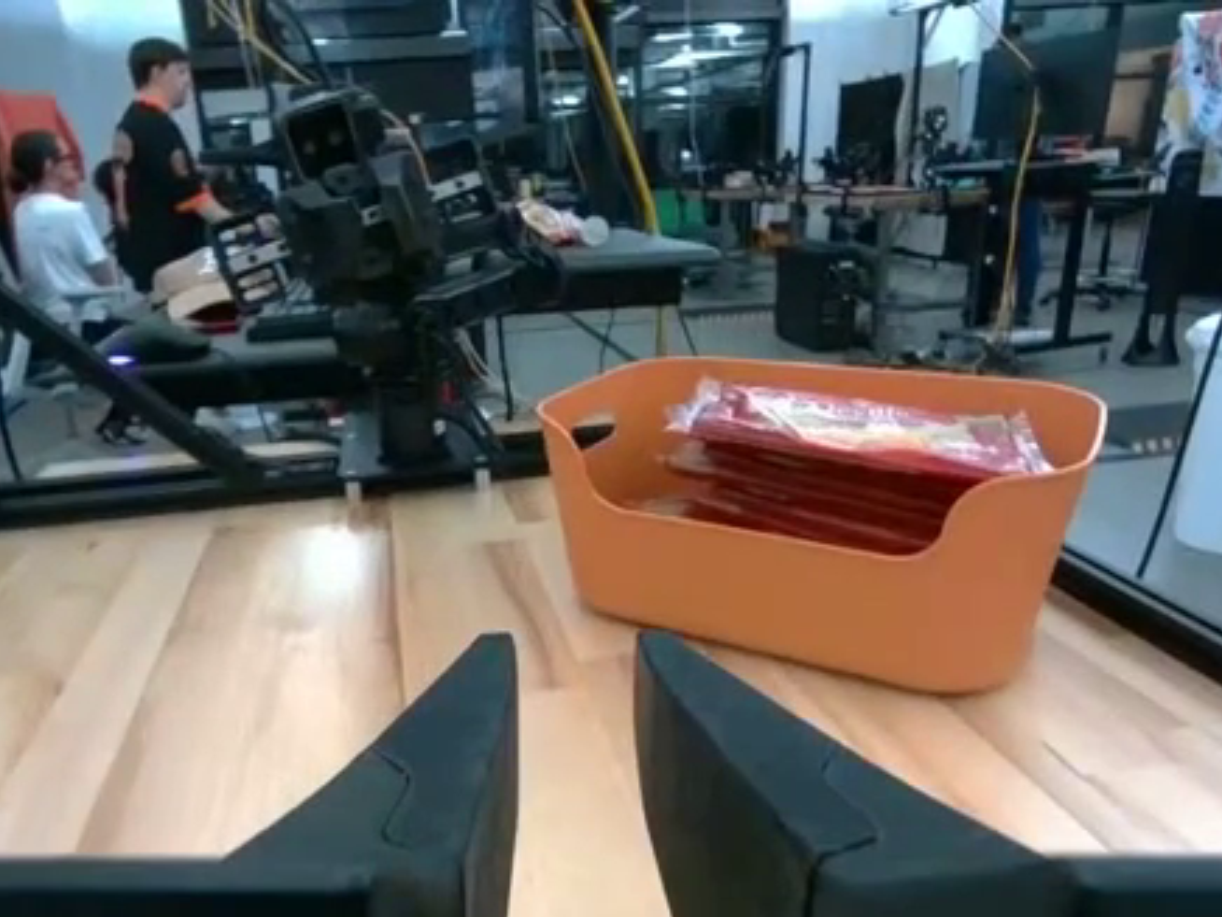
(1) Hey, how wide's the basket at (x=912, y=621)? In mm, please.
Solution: 243 millimetres
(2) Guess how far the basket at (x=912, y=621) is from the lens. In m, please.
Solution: 0.417 metres
